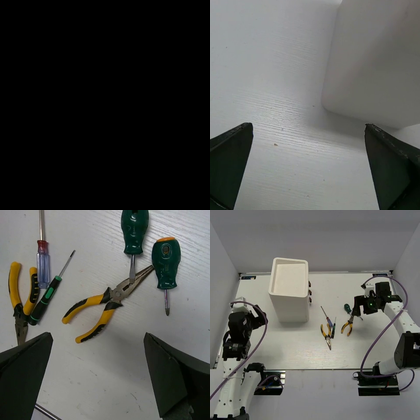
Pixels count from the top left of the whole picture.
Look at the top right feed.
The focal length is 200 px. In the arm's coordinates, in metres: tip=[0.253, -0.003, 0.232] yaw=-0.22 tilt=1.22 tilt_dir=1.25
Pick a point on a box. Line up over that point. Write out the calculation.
Box: at (401, 51)
Where the gripper would land: (278, 152)
Offset right in the image ≈ 0.090 m
Offset up in the image ≈ 0.079 m
Image right, in the arm's axes = (cos(yaw), sin(yaw)) = (cos(-0.22), sin(-0.22)) = (0.976, -0.218)
Image up, in the arm's axes = (-sin(yaw), cos(yaw)) = (0.218, 0.976)
Move = offset right × image right + offset up × image up = 0.090 × (0.976, -0.218) + 0.079 × (0.218, 0.976) = (0.105, 0.057) m
Goal = tip + move = (0.253, -0.003) + (0.105, 0.057) = (0.358, 0.054) m
Distance to move = √(0.105² + 0.057²) = 0.119 m
Lined up to begin with (within 0.02 m)? 0.119 ≥ 0.02, so no
